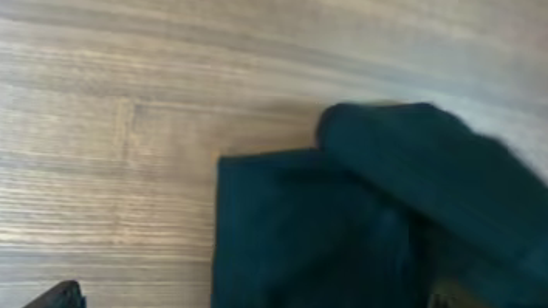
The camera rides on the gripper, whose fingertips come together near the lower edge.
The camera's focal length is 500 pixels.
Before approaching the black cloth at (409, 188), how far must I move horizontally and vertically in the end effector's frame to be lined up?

To line the gripper up with the black cloth at (409, 188) in its own frame, it should move 3.9 inches right and 4.3 inches down.

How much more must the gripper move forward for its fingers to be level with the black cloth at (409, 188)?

Only counting the approach direction, the black cloth at (409, 188) is forward of the fingertip plane by 8.3 inches.

